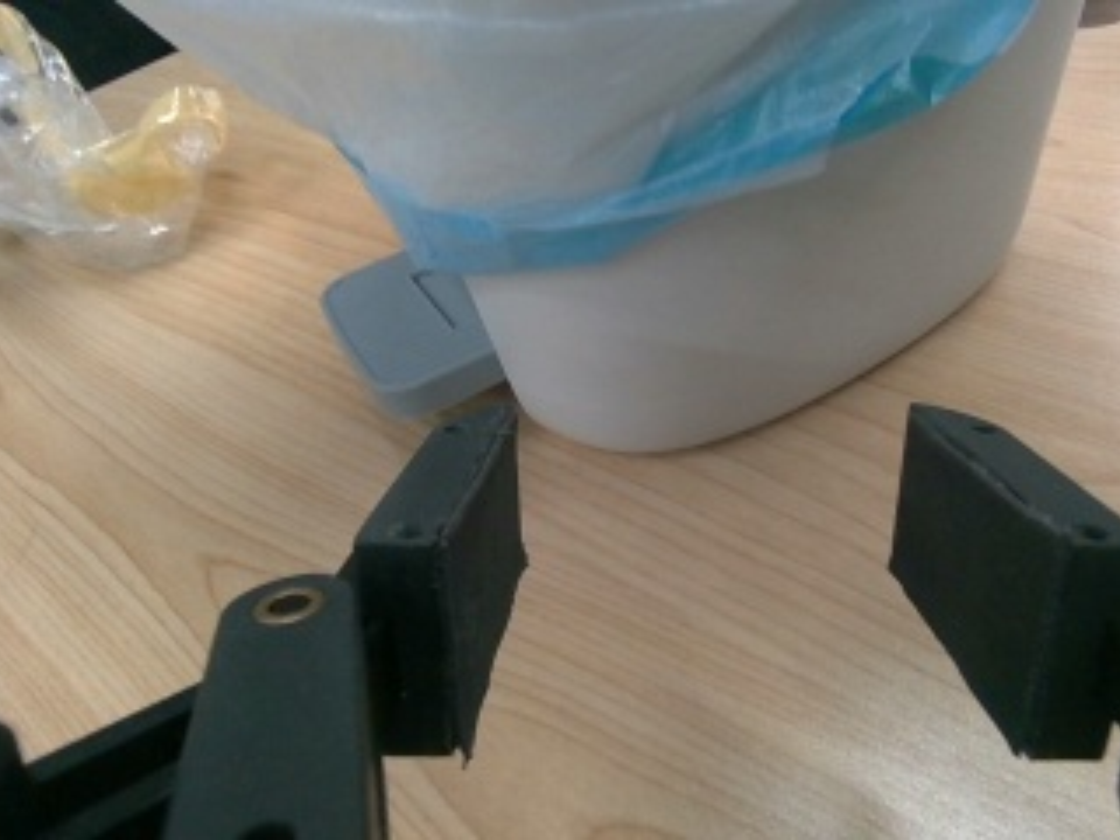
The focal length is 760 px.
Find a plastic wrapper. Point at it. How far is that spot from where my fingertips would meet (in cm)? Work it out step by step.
Where the fingertips would meet: at (702, 477), depth ≈ 11.2 cm
Plastic wrapper: at (19, 159), depth ≈ 29.4 cm
Forward = object depth - fingertip depth = 29.4 - 11.2 = 18.2 cm
Right of the fingertips ≈ -25.2 cm
Down from the fingertips ≈ -11.1 cm
Distance = √(forward² + right² + down²) = √(18.2² + (-25.2)² + (-11.1)²) = 33.0 cm
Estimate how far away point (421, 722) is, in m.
0.072
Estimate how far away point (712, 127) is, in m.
0.129
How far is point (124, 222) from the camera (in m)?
0.312
